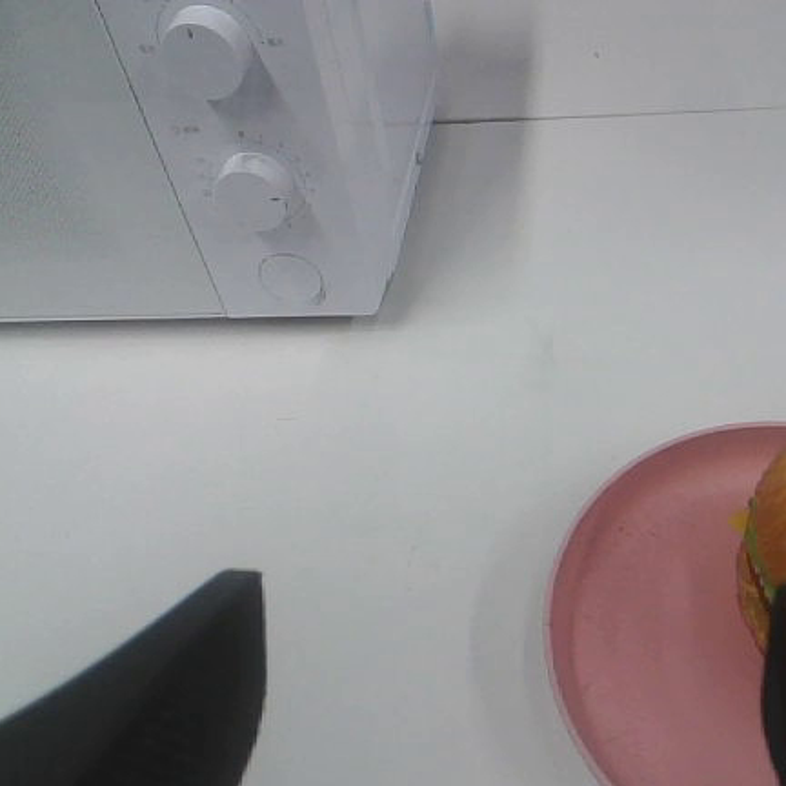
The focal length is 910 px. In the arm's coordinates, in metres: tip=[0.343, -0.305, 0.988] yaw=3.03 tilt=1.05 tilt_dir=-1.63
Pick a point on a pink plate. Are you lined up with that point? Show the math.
Pink plate: at (652, 635)
Going straight down, the gripper lands: below the image
Offset right in the image ≈ 0.041 m
Offset up in the image ≈ 0.116 m
Image right, in the arm's axes = (cos(yaw), sin(yaw)) = (cos(3.03), sin(3.03)) = (-0.994, 0.111)
Image up, in the arm's axes = (-sin(yaw), cos(yaw)) = (-0.111, -0.994)
Move = offset right × image right + offset up × image up = 0.041 × (-0.994, 0.111) + 0.116 × (-0.111, -0.994) = (-0.054, -0.111) m
New position = tip + move = (0.343, -0.305) + (-0.054, -0.111) = (0.289, -0.416) m
Distance to move = √((-0.054)² + (-0.111)²) = 0.123 m
Lined up (within 0.02 m)? 0.123 ≥ 0.02, so no
